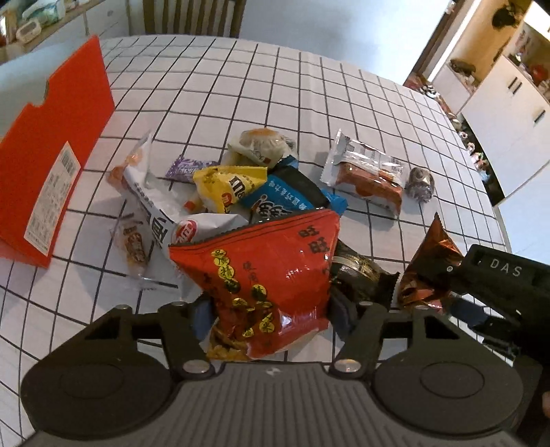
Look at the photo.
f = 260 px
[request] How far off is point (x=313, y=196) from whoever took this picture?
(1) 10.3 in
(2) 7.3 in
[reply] 2
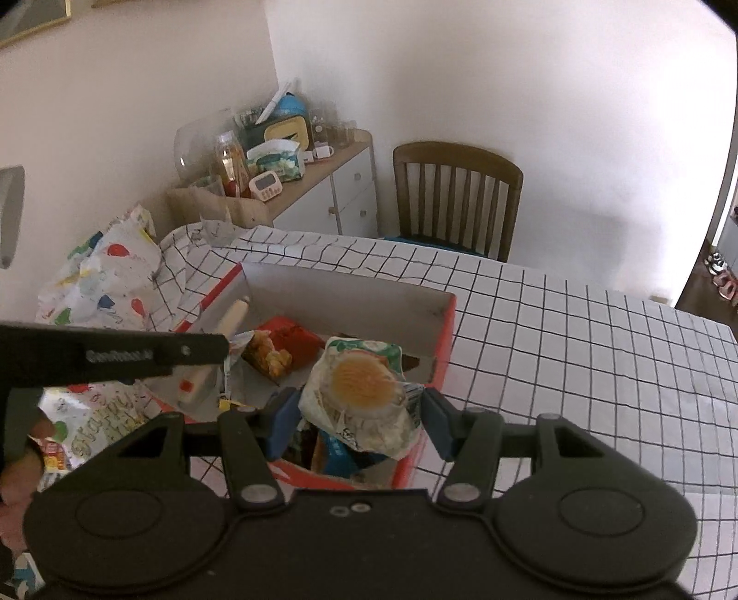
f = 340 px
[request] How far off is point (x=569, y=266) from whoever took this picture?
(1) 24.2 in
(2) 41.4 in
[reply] 2
